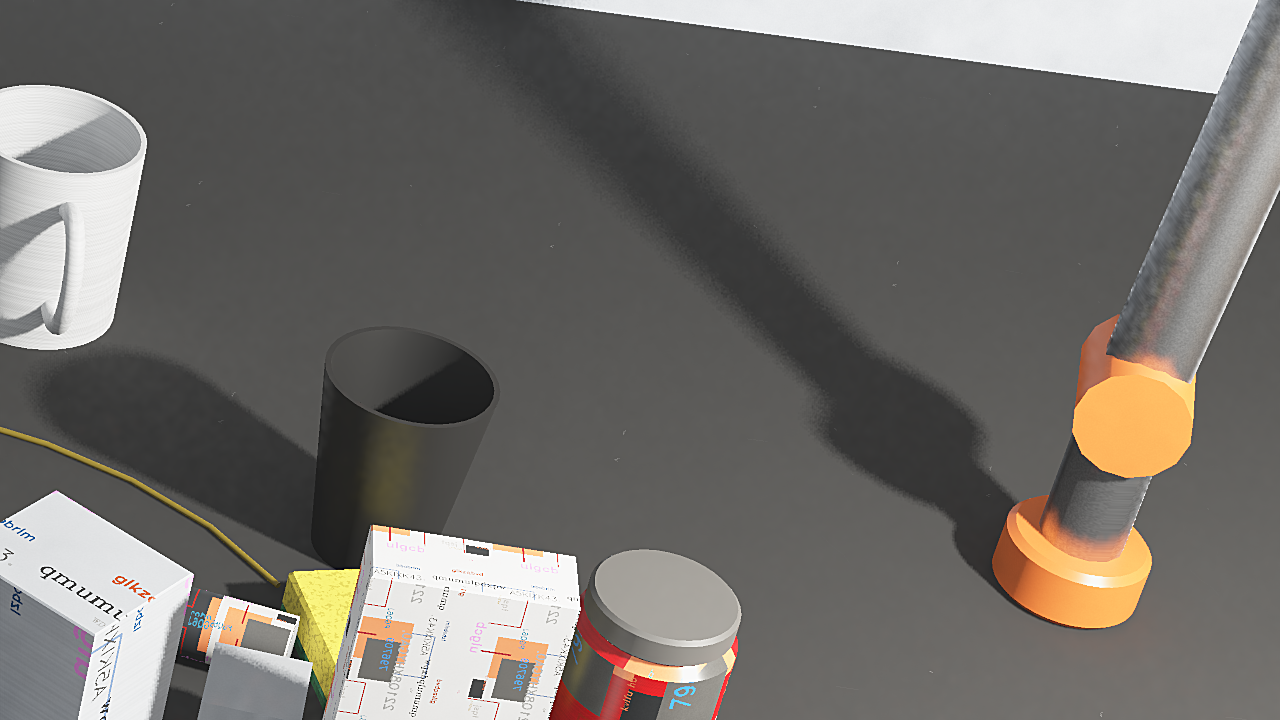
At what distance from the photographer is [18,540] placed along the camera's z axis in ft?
4.88

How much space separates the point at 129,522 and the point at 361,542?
116 mm

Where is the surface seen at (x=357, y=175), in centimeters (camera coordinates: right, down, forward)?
(-16.7, -10.9, 207.7)

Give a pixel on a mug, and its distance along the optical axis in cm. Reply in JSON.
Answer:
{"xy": [63, 213], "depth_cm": 178.8}

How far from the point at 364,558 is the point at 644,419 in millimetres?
455

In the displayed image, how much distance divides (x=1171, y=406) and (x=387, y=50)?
648 millimetres

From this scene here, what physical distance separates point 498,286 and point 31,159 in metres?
0.28

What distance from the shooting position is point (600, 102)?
2.23 metres

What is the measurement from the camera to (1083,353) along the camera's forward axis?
1.84 metres

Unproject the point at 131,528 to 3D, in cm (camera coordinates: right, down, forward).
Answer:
(-25.1, 8.3, 173.1)

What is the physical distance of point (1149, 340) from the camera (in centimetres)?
178.3

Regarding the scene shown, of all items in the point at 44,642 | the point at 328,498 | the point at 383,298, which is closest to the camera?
the point at 44,642

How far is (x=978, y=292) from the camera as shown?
84.32 inches

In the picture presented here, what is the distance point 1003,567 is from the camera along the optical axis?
1.87 metres

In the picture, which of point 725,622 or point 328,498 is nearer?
point 725,622

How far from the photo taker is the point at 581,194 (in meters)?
2.12

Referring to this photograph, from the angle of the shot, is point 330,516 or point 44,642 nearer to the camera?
point 44,642

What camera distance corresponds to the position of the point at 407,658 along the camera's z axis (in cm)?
148.4
